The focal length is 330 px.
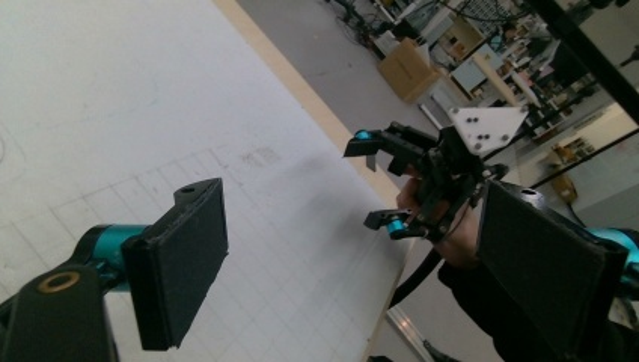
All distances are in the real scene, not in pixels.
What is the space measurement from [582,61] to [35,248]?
106.3cm

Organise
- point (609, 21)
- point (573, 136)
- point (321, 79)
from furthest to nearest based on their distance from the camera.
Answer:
point (573, 136) → point (609, 21) → point (321, 79)

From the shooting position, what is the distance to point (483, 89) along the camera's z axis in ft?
13.606

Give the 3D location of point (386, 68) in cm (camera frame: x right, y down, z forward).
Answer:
(61.8, -103.8, 301.9)

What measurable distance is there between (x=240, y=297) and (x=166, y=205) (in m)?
0.093

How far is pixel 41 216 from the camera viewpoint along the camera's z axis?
0.200 m

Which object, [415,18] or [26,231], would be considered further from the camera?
[415,18]

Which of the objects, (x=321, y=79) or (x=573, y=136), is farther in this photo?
(x=573, y=136)

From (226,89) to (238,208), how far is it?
0.163 m

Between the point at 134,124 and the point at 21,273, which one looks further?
the point at 134,124

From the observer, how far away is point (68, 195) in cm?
21.6

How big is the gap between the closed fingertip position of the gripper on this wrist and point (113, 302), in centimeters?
17.3

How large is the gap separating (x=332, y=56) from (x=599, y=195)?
4194mm

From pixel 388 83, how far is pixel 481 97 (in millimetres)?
1663

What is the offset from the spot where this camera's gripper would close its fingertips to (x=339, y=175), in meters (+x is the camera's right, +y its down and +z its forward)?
(0.018, -0.015, 0.328)

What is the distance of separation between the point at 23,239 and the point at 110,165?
2.94 inches

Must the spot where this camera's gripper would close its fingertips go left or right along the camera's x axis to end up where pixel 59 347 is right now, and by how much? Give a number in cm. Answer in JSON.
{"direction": "left", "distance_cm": 4.6}

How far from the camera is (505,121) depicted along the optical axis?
12.12 inches

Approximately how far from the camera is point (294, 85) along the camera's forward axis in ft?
1.708

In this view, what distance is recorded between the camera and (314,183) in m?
0.397

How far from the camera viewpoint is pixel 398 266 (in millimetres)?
411

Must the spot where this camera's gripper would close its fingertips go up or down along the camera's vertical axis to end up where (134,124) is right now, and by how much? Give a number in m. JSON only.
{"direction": "up", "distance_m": 0.056}

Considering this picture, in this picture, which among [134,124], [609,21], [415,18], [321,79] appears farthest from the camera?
[415,18]

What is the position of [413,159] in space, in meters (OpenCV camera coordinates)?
(0.101, -0.023, 0.350)

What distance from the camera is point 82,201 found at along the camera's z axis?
21.9cm

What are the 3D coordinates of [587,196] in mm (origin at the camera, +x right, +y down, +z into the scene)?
(3644, 216, 4421)

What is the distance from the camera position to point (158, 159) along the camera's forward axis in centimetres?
27.6
